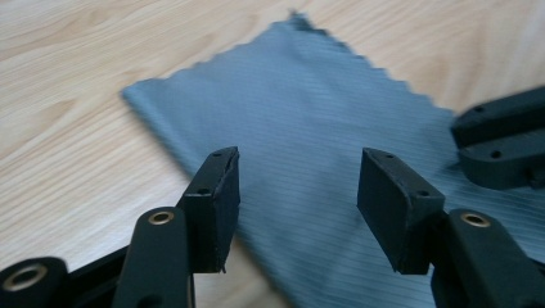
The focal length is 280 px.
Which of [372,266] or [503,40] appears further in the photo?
[503,40]

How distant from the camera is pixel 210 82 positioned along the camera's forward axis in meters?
0.151

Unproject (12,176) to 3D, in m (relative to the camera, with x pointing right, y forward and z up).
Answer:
(-0.112, 0.119, -0.010)

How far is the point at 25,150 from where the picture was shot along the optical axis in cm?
12.6

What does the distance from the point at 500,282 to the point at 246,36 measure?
0.165m

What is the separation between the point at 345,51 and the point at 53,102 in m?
0.161

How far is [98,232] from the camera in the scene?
0.357 ft

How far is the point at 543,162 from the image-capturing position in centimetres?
9.2

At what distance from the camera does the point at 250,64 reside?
15.8cm

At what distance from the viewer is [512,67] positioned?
0.541ft

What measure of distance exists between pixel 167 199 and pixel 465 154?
0.119 m

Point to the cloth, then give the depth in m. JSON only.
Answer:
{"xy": [289, 108], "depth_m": 0.143}

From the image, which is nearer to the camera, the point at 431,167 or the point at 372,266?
the point at 372,266

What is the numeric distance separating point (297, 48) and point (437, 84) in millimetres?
82

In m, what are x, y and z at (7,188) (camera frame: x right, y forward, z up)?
(-0.112, 0.117, -0.014)

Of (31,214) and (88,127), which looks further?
(88,127)

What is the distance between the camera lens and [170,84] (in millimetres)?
149

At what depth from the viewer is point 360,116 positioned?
14.3 centimetres
